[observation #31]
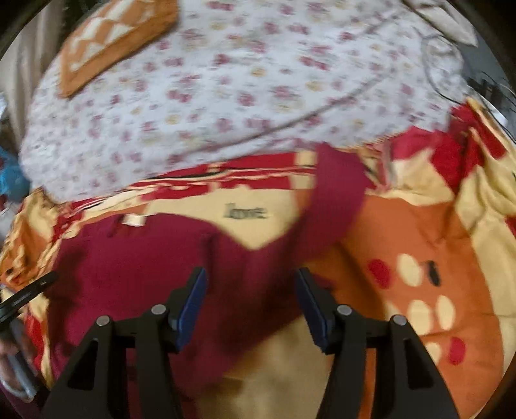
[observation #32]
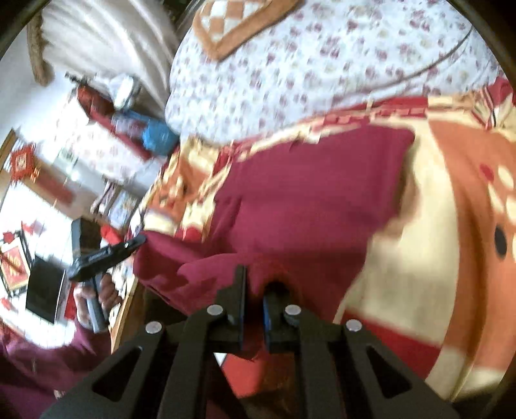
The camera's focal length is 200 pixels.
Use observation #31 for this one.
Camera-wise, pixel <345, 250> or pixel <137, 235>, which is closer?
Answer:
pixel <345, 250>
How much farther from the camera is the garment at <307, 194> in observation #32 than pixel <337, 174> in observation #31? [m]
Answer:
0.037
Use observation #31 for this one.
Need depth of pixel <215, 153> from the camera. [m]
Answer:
0.340
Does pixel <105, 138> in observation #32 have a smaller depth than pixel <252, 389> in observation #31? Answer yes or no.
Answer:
No.
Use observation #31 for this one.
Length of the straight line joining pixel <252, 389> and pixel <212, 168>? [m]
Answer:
0.325
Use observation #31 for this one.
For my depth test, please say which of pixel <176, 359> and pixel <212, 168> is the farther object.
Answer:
pixel <212, 168>
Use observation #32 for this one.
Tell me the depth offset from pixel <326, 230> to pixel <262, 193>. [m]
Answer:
0.133
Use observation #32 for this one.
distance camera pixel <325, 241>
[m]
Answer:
0.216
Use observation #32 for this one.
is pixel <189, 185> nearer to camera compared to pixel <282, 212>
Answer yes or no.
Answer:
No.
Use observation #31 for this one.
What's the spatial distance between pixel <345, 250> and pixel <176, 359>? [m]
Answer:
0.195
